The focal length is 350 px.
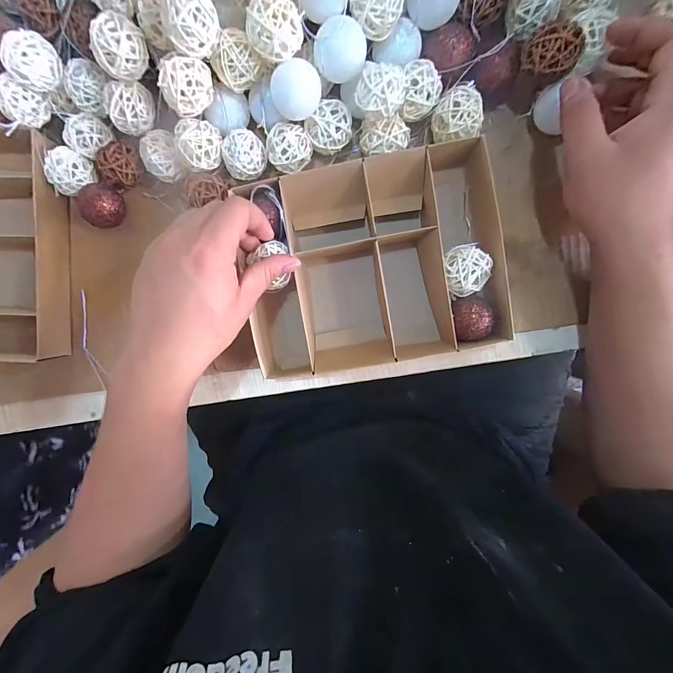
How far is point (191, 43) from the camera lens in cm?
24.0

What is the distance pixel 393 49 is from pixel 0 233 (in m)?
0.426

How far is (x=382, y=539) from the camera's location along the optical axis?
0.261 meters

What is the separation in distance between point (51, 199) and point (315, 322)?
26.7 centimetres

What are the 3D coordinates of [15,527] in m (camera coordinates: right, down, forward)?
(-0.510, 0.303, 0.522)

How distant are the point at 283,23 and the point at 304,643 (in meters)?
0.381

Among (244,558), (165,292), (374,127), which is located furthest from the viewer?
(374,127)

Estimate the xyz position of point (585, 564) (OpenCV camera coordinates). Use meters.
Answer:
(0.158, 0.145, 0.229)

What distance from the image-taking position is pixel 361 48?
0.266 m

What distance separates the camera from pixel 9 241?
36.4 centimetres

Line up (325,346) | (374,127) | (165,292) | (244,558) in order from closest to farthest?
(165,292) < (244,558) < (374,127) < (325,346)

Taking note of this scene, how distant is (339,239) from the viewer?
329 millimetres

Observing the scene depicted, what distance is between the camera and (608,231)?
10.51 inches

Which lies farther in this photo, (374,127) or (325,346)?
(325,346)

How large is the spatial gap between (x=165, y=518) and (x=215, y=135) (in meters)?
0.321

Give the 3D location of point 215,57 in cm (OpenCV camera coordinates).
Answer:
(-9.1, -20.7, 25.9)

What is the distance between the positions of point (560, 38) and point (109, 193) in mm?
371

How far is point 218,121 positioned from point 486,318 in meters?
0.276

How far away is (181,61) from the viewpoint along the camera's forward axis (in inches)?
9.93

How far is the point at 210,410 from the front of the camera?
479 millimetres

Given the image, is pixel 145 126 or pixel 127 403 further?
pixel 145 126

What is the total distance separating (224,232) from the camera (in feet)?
0.731

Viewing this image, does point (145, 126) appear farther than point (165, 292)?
Yes
